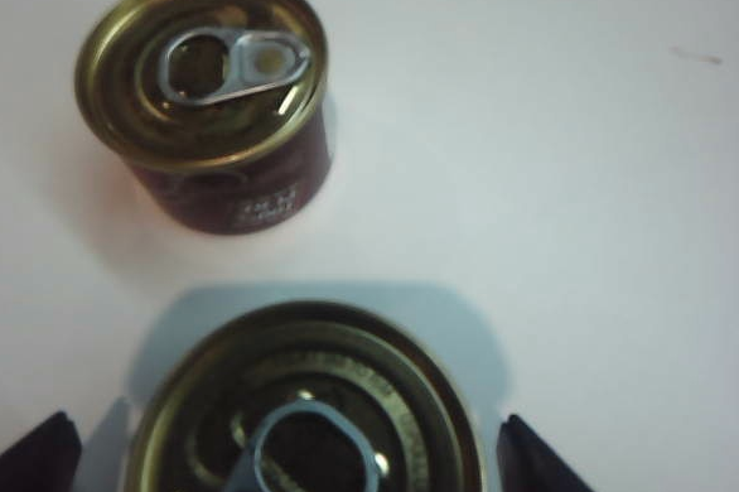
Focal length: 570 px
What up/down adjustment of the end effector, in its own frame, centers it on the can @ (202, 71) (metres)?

Up: 0.042 m

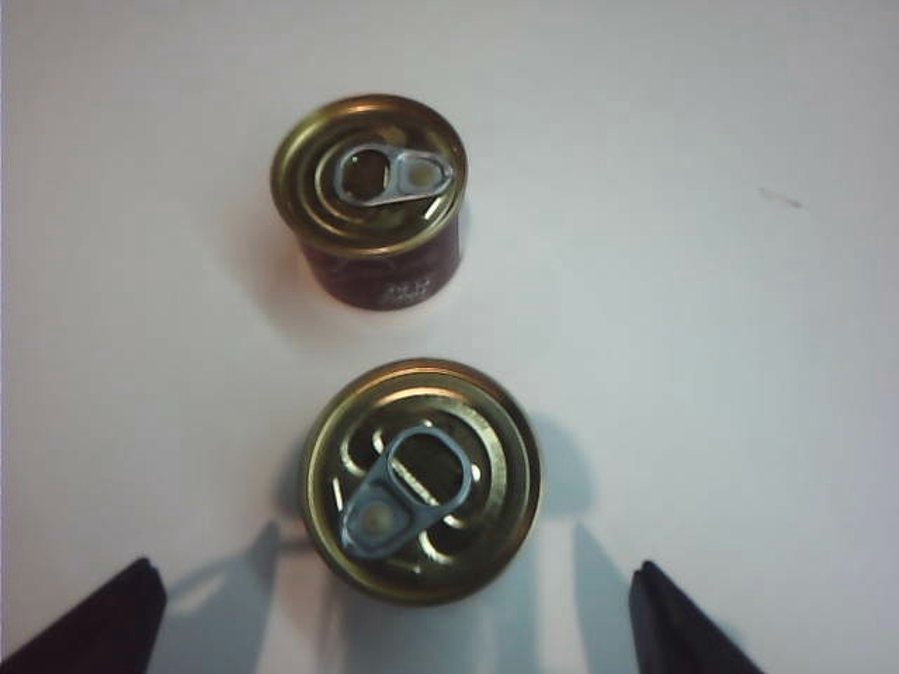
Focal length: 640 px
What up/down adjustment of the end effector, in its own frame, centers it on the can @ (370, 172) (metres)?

Up: 0.026 m

